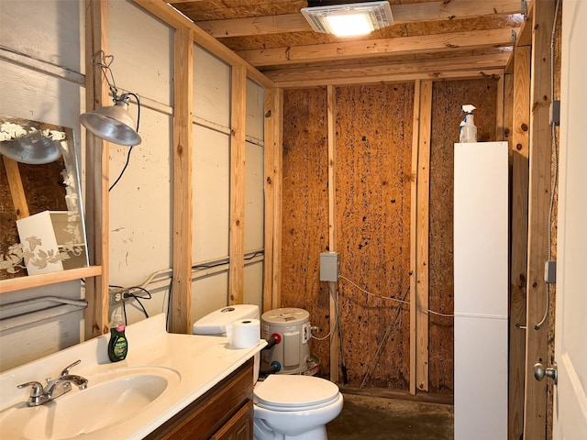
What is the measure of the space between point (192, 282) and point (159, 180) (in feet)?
2.18

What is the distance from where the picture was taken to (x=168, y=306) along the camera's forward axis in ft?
8.22

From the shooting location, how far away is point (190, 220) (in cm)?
253

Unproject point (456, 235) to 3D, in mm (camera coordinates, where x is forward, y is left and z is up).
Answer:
(2803, -979, -91)

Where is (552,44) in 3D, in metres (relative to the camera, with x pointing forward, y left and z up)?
(1.78, -0.99, 0.67)

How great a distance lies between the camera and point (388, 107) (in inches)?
145

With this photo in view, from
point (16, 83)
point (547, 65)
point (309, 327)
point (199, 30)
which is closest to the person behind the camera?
point (16, 83)

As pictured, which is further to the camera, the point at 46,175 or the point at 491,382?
the point at 491,382

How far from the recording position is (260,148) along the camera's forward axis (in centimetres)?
375

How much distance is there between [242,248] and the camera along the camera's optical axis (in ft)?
10.6

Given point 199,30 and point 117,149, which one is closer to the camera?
point 117,149

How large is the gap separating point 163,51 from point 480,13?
5.65 ft

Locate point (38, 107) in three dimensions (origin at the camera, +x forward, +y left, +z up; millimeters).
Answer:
(1718, 938, 414)

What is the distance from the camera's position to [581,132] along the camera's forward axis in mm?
1043

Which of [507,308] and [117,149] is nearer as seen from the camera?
[117,149]

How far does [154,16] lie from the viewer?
2391 millimetres

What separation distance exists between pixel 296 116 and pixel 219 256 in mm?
1475

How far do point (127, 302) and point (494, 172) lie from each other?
85.0 inches

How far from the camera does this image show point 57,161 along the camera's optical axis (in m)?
1.73

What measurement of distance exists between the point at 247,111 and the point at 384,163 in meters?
1.15

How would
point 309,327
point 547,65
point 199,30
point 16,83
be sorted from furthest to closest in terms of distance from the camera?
1. point 309,327
2. point 199,30
3. point 547,65
4. point 16,83

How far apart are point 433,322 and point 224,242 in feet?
5.71

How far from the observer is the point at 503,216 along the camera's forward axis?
274 centimetres
